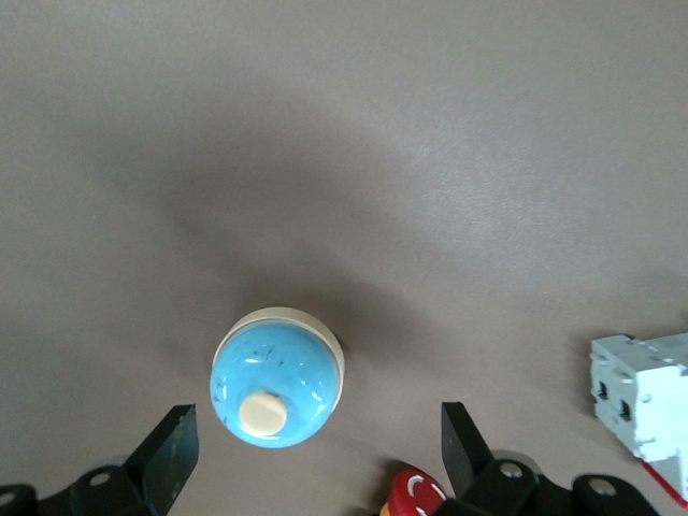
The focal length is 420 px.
[request] What depth does the camera see the surface at [113, 367] at? Reply in plain English.
[reply] The depth is 213 mm.
[request] Guess how far the surface at [217, 31] is from the lens. Reply in plain English.
[reply] Its depth is about 180 mm.
[request] Looking at this photo, what's the depth of the surface at [371, 133]? Reply in plain English.
[reply] It's roughly 186 mm from the lens.
[request] What's the depth to the surface at [420, 172]? Reply in plain English.
[reply] Somewhere near 188 mm.
[request] Where along the depth axis is the surface at [148, 58], counting from the camera? Reply in plain English.
[reply] The surface at [148, 58] sits about 183 mm away.
